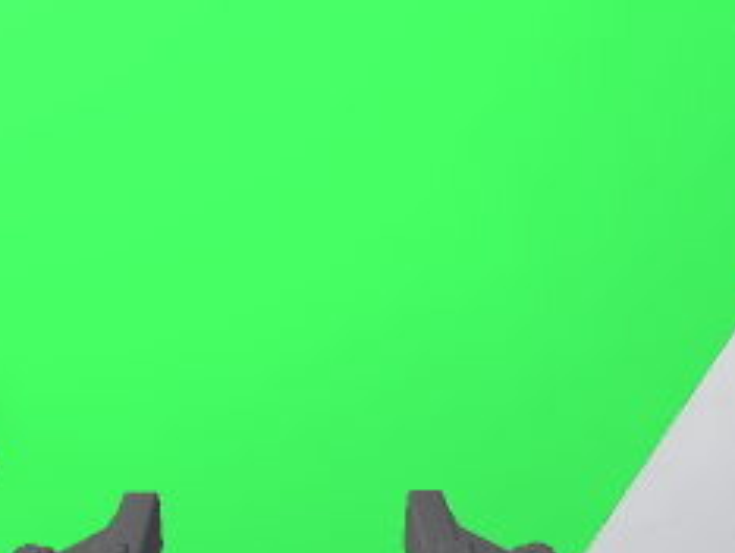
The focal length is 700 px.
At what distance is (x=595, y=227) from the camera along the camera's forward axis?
201mm

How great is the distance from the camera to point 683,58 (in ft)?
0.619

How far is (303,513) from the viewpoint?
0.222 metres

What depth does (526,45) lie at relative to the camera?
18.3 centimetres

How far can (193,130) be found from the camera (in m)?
0.178
